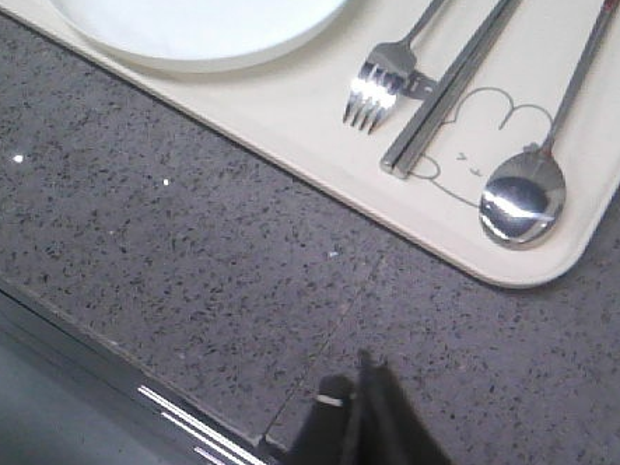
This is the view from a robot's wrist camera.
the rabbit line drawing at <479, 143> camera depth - 0.341 m
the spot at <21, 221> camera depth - 0.329 m
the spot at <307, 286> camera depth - 0.309 m
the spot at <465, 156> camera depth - 0.338 m
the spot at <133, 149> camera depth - 0.346 m
